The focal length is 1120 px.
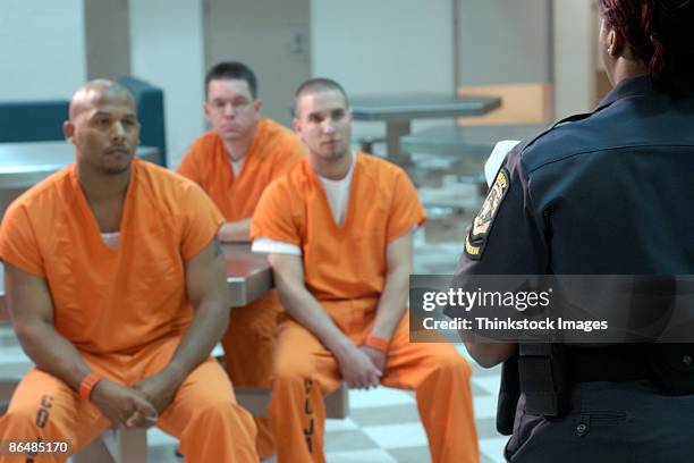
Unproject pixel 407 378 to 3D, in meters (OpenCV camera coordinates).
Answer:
(0.16, 0.40, 3.04)

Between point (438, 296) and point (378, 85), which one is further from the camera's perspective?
point (378, 85)

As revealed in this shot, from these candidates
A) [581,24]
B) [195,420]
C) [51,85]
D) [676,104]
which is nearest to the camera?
[676,104]

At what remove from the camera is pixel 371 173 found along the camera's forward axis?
11.1 ft

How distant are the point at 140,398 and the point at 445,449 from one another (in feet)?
2.62

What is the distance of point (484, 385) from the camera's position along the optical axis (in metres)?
4.24

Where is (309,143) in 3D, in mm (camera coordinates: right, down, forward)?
(-115, -267, 3410)

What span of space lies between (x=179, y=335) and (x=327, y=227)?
1.97ft

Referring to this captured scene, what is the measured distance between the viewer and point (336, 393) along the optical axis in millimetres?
3262

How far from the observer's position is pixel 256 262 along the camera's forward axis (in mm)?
3240

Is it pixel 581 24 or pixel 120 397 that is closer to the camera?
pixel 120 397

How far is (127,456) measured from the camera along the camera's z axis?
9.11ft

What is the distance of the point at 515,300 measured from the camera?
1345mm

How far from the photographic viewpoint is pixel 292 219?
10.8ft

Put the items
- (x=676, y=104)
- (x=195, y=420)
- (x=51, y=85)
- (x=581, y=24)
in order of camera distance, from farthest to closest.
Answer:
(x=581, y=24) → (x=51, y=85) → (x=195, y=420) → (x=676, y=104)

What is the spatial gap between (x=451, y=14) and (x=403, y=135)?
394cm

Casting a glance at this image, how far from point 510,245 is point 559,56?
9.88 m

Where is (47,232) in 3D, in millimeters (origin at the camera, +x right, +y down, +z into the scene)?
(-741, 1, 2771)

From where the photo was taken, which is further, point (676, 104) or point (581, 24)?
point (581, 24)

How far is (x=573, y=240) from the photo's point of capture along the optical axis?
1301 mm

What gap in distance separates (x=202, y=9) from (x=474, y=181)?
4.40 meters

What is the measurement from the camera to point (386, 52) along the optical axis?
11234mm

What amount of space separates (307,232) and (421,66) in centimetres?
826
